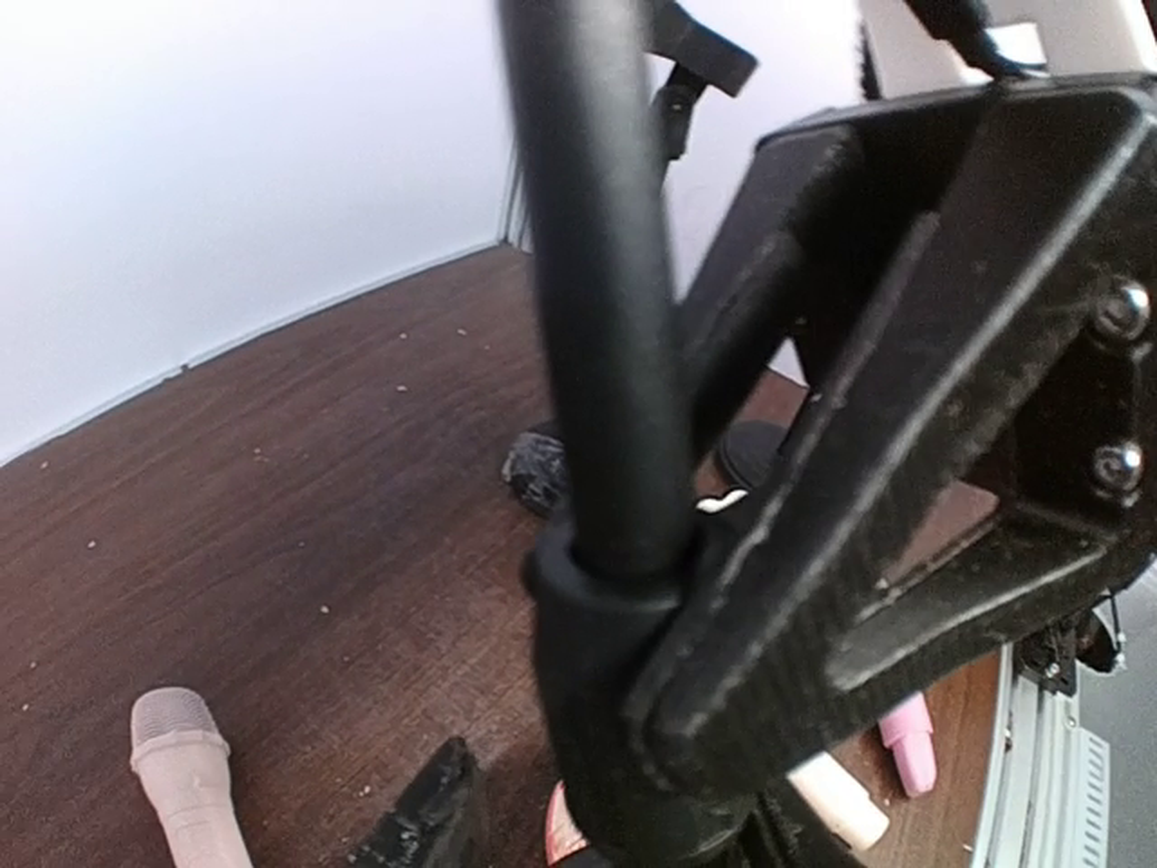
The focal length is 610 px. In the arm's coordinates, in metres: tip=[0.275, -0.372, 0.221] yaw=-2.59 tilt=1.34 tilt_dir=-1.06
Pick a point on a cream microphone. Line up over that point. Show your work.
Cream microphone: at (178, 745)
Going straight down, the gripper lands at: (600, 767)
Gap right in the picture ~ -0.157 m
Gap up in the picture ~ 0.038 m
Picture right, in the arm's axes = (cos(yaw), sin(yaw)) = (cos(-2.59), sin(-2.59)) = (-0.852, -0.524)
Picture up, in the arm's axes = (-sin(yaw), cos(yaw)) = (0.524, -0.852)
Move = gap right * picture right + gap up * picture up = -0.157 * (-0.852, -0.524) + 0.038 * (0.524, -0.852) = (0.154, 0.050) m
Goal = tip + move = (0.275, -0.372) + (0.154, 0.050) = (0.429, -0.322) m
Distance to move = sqrt(0.154**2 + 0.050**2) = 0.162 m
Lined up before moving (within 0.02 m)? 0.162 >= 0.02, so no
